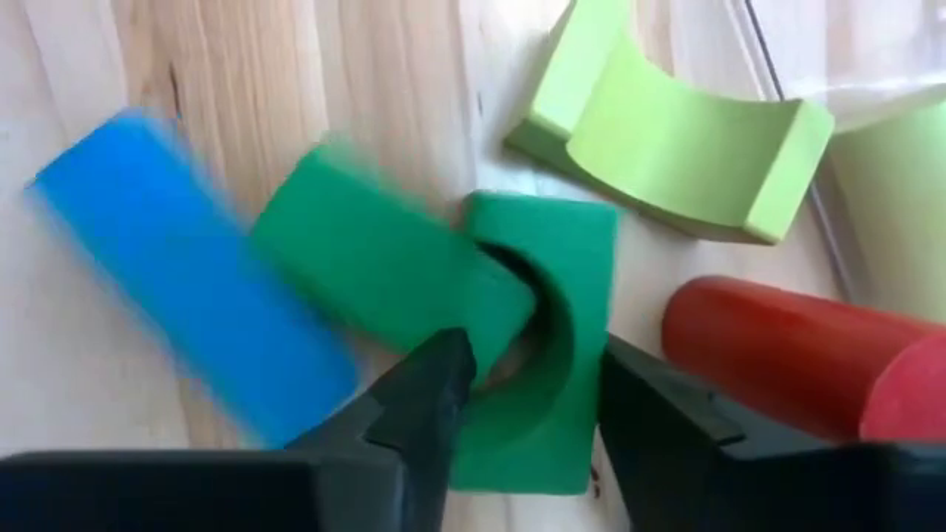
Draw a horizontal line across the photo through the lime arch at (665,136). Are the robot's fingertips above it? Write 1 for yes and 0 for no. 0
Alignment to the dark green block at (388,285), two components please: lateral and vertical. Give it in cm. left: 3.0 centimeters and up: 1.7 centimeters
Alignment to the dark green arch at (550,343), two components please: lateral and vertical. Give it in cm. right: 0.5 centimeters and up: 0.2 centimeters
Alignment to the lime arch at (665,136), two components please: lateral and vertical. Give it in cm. right: 3.1 centimeters and up: 4.6 centimeters
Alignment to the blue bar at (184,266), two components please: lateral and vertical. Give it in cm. left: 7.0 centimeters and up: 2.3 centimeters
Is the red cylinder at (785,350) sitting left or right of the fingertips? right
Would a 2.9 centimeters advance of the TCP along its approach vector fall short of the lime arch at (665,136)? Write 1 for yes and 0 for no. 0
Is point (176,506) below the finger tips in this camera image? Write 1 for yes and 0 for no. 1
